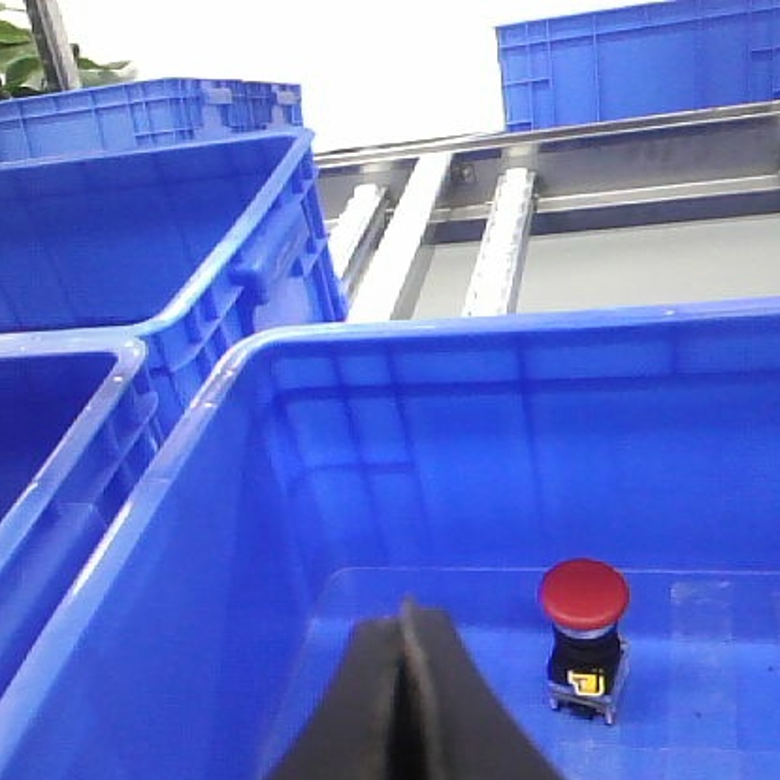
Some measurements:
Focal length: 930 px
1. What's the horizontal offset of the red button at x=585, y=592 from the tool tip in this view?
a. left: 8.4 cm
b. right: 8.4 cm
b
2. Measure the gap from the fingertips to the blue bin at x=777, y=460.
a. 4.3 cm
b. 18.4 cm
c. 8.9 cm
d. 38.0 cm
d
3. Distance the end effector must still advance to draw level with the red button at x=585, y=592?
a. 88.0 cm
b. 26.1 cm
c. 14.2 cm
d. 48.0 cm
b
